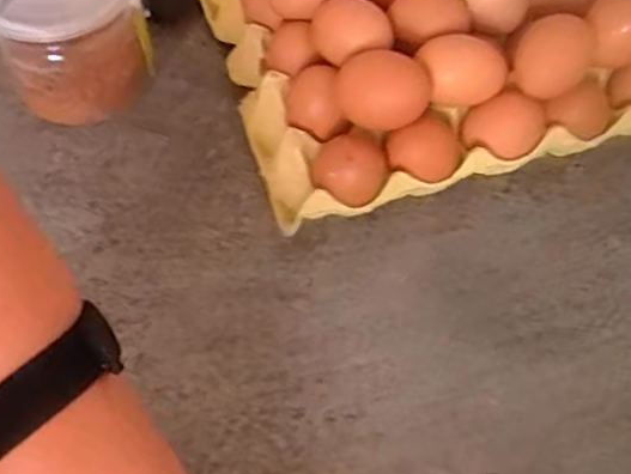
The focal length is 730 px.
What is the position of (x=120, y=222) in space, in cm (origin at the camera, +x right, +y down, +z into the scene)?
(-12.3, -0.9, 45.8)

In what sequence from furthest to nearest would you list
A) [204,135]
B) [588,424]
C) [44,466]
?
[204,135] → [588,424] → [44,466]

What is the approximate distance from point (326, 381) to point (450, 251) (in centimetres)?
11.0

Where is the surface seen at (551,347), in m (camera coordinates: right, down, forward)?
(0.126, 0.059, 0.407)

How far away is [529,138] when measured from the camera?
1.417ft

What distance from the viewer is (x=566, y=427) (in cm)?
38.4

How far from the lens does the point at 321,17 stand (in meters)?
0.445

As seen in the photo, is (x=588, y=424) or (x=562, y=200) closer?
(x=588, y=424)

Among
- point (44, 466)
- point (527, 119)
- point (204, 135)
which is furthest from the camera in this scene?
point (204, 135)

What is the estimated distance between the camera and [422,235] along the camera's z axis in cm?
45.0

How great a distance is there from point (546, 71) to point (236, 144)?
0.655ft

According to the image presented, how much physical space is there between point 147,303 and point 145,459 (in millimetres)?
164

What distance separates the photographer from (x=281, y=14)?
1.539ft

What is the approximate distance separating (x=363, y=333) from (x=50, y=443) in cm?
20.2

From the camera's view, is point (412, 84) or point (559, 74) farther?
point (559, 74)

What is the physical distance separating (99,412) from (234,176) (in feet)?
0.782

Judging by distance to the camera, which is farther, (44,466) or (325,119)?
(325,119)

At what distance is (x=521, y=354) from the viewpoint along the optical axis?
40.5 centimetres

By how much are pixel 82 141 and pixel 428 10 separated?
0.243 meters

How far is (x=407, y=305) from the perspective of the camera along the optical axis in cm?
42.2

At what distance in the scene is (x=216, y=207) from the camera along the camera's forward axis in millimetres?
460

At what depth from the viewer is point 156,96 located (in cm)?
51.9

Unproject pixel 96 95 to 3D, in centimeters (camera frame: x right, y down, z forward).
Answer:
(-14.7, -9.5, 47.9)
